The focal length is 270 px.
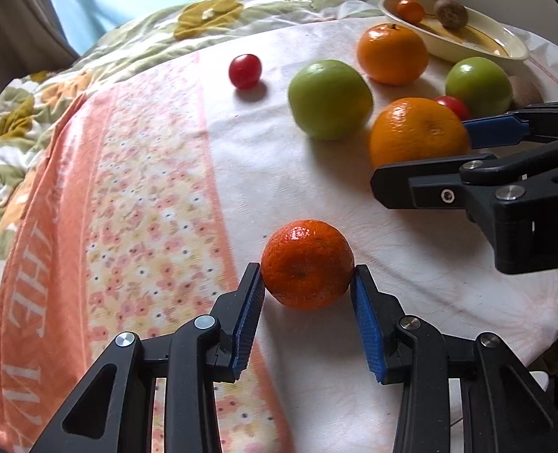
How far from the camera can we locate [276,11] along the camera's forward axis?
2.041 ft

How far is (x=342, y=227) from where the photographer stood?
143 millimetres

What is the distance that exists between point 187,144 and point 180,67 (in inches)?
5.55

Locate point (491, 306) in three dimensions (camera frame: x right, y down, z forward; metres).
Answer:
(0.107, 0.045, 0.106)

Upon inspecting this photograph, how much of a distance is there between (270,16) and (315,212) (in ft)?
2.512

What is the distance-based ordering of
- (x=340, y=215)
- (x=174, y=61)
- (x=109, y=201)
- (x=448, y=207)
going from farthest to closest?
1. (x=174, y=61)
2. (x=109, y=201)
3. (x=340, y=215)
4. (x=448, y=207)

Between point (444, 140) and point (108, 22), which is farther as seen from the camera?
point (108, 22)

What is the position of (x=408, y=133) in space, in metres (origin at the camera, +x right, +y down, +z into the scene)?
(0.061, -0.044, 0.114)

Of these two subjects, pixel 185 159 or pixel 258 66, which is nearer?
pixel 185 159

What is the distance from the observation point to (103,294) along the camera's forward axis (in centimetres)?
14.4

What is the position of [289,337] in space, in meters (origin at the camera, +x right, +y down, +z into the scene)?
(0.004, 0.052, 0.121)

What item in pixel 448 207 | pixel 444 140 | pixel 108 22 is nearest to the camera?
pixel 448 207

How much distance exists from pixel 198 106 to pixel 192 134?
0.037 metres

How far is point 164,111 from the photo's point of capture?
0.717 ft

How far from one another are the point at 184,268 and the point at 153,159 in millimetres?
96

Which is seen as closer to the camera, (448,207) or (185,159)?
(448,207)

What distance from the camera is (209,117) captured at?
0.203 m

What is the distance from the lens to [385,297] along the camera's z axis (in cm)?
9.2

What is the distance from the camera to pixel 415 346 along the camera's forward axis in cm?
6.6

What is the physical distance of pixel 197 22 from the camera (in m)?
0.698

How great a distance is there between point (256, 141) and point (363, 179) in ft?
0.254

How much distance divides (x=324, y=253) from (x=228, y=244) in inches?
2.48

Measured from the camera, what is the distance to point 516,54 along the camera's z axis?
0.184m
